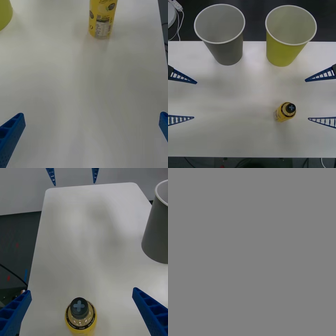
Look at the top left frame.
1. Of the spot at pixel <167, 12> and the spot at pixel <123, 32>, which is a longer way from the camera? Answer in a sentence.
I think the spot at pixel <167, 12>.
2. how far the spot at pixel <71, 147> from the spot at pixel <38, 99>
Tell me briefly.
About 4.9 in apart.
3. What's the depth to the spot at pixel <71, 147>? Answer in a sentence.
The spot at pixel <71, 147> sits about 14.9 in away.
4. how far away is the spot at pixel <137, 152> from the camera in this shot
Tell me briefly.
14.5 in, roughly.
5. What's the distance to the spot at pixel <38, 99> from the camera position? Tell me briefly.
Roughly 16.5 in from the viewpoint.
